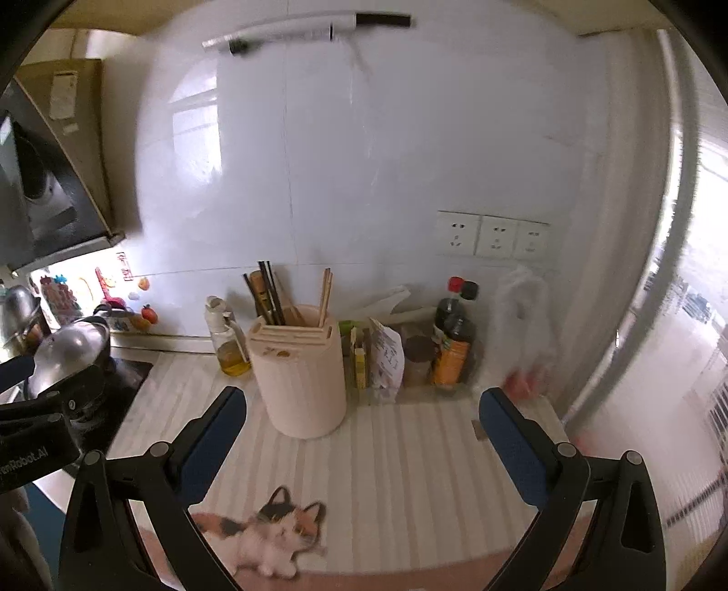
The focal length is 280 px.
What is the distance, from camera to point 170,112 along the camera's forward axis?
32.5 centimetres

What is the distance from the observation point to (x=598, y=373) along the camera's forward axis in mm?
457

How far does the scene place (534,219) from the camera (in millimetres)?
473

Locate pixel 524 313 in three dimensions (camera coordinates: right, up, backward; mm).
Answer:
(293, -7, -453)

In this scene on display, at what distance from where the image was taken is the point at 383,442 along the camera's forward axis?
1.500 ft

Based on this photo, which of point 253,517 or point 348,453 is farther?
point 348,453

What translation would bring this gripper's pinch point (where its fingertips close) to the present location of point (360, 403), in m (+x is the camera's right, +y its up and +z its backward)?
(-0.008, -0.146, -0.401)

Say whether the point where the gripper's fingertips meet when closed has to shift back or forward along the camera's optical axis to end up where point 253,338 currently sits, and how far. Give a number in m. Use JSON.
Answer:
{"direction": "forward", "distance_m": 0.263}

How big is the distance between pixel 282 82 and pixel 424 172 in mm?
288

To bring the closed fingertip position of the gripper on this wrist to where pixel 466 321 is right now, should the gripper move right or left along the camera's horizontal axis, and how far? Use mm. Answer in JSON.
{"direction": "right", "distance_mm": 178}

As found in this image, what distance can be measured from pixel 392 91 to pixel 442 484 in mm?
641

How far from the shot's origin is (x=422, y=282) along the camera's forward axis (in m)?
0.544

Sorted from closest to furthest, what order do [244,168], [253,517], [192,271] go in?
1. [253,517]
2. [244,168]
3. [192,271]

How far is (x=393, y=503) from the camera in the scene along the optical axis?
14.19 inches

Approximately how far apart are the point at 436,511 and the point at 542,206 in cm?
58.7

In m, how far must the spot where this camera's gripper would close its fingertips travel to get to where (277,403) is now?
0.325

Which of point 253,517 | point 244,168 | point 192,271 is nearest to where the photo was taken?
point 253,517

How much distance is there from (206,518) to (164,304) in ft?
1.604

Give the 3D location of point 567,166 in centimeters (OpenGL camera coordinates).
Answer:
(41.0, 28.9, -40.1)

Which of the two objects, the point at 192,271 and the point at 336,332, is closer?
the point at 336,332

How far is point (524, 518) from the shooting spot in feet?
1.008

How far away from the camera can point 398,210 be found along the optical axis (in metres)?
0.468

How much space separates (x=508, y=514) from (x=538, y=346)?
317mm

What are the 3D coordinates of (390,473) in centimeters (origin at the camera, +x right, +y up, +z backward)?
(4.4, -26.9, -40.7)

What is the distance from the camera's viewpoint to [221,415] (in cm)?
8.8

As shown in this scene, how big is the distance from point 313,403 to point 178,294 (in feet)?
1.365
